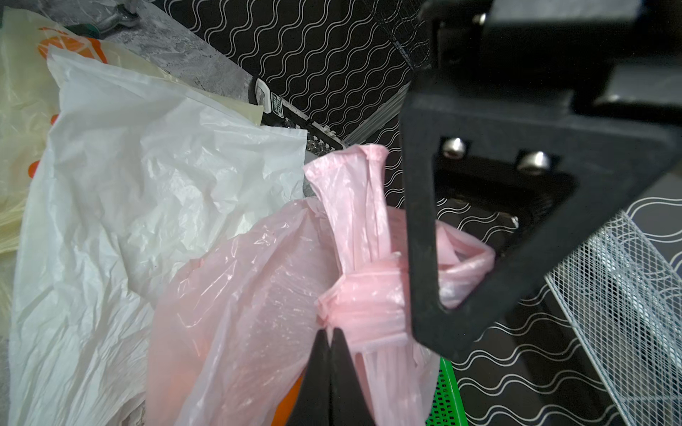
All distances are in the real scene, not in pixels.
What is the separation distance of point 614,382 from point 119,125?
61.1 centimetres

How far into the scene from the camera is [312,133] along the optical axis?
640 mm

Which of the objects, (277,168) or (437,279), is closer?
(437,279)

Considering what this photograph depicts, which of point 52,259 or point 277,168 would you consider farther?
point 277,168

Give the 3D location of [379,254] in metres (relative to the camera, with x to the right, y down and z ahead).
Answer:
(0.021, 0.019, 0.105)

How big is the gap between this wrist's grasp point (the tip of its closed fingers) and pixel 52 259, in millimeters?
234

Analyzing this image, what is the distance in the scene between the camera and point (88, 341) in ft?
0.624

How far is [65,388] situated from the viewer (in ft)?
0.625

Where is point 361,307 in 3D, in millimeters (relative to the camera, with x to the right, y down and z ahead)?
(13, 38, 97)

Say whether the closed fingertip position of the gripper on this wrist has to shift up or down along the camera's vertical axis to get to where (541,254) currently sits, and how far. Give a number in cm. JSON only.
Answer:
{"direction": "up", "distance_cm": 3.9}

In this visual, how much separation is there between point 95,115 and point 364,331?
31.4cm

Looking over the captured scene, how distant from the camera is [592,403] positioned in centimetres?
37.0

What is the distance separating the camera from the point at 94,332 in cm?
19.3

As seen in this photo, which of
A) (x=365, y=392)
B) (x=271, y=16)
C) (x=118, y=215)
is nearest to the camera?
(x=365, y=392)

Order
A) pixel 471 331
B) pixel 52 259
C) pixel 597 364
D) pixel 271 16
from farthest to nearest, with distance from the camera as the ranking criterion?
pixel 271 16 → pixel 597 364 → pixel 52 259 → pixel 471 331

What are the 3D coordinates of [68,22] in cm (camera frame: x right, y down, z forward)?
(-35.4, -23.4, 32.1)

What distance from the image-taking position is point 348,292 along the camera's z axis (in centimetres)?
9.9

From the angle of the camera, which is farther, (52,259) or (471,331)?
(52,259)

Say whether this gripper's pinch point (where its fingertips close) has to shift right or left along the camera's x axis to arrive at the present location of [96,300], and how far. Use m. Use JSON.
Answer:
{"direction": "left", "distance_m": 0.192}

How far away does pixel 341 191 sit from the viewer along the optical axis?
0.105m

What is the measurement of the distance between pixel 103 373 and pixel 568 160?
33.4 centimetres

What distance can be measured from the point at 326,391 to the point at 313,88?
746 mm

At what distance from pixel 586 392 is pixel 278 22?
87.5cm

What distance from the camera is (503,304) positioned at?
0.239 feet

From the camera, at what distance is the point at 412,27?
23.84 inches

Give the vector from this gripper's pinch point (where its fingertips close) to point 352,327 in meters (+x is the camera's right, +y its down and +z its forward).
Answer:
(0.008, -0.006, 0.001)

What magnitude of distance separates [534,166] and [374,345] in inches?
3.13
